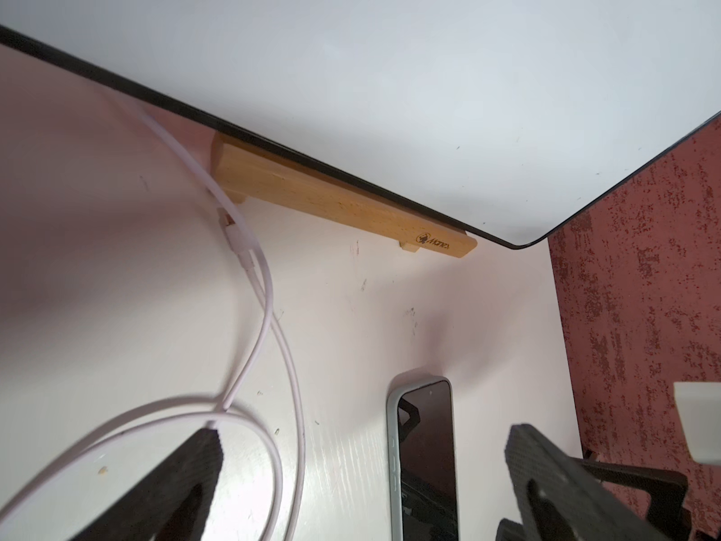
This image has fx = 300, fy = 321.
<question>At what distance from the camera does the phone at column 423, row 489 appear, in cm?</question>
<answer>25.0</answer>
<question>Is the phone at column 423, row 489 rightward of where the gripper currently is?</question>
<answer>Yep.</answer>
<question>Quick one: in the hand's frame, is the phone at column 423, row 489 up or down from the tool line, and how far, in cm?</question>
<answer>down by 17.8</answer>
